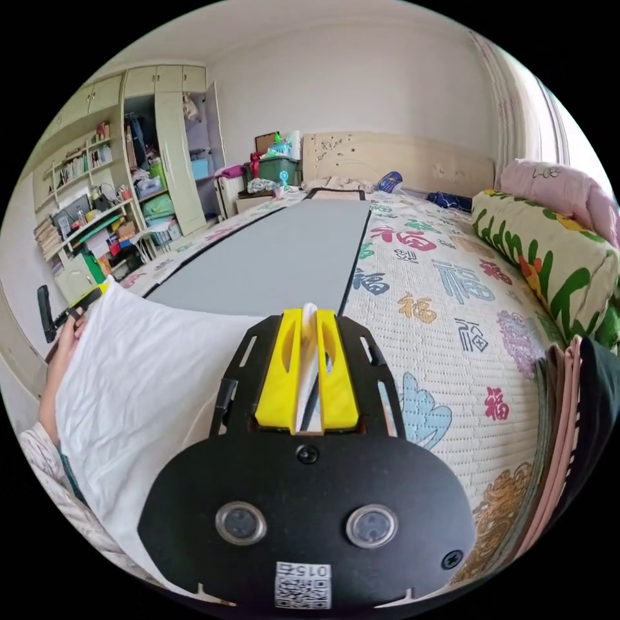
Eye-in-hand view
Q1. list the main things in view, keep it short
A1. gripper, white cloth, grey mat, bed, pillows, folded fabric, shelves, wardrobe, curtain

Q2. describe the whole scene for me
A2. A fisheye view of a bedroom, with a black and yellow gripper holding white fabric over a bed. The bed has a patterned cover with colourful Chinese characters and a grey board or mat laid on it, with pillows and folded fabric on the right. Pale green shelves and an open wardrobe full of belongings stand on the left, and a curtained window is on the right.

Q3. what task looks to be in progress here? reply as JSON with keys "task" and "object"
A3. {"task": "handling a piece of fabric over a bed, possibly to lay it out or fold it", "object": "white cloth"}

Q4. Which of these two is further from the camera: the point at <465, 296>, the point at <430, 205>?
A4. point at <430, 205>

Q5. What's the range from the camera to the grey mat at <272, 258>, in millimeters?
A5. 531

